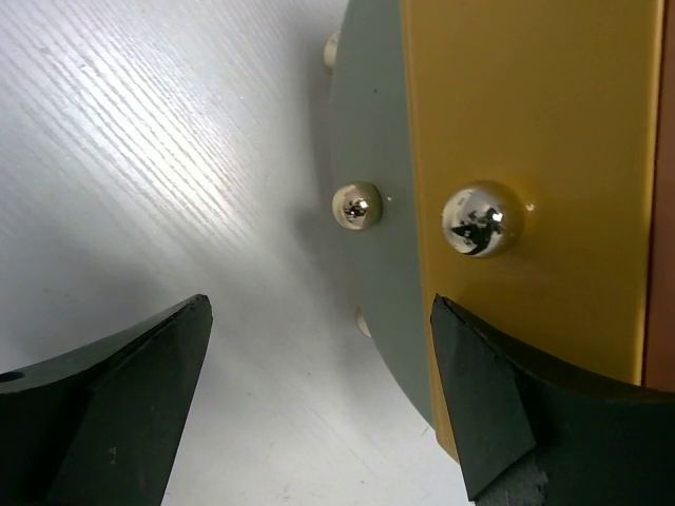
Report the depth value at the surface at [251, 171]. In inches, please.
Roughly 8.7 inches
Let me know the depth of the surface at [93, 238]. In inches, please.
Roughly 7.6 inches
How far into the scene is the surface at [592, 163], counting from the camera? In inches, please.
Roughly 3.8 inches
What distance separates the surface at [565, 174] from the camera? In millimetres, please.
Roughly 101 millimetres
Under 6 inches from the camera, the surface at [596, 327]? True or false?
True
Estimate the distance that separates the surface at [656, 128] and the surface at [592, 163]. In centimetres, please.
Roughly 1.4 centimetres
